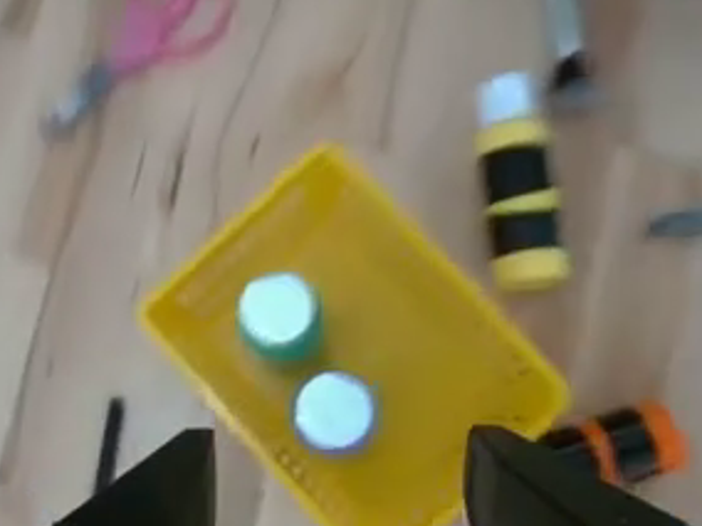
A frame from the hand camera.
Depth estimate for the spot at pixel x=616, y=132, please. Around 416 mm.
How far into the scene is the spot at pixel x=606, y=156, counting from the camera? Approximately 413 mm.
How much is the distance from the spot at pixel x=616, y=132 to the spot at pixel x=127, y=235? The distance is about 250 mm.
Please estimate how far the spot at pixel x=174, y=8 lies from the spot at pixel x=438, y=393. 243 mm
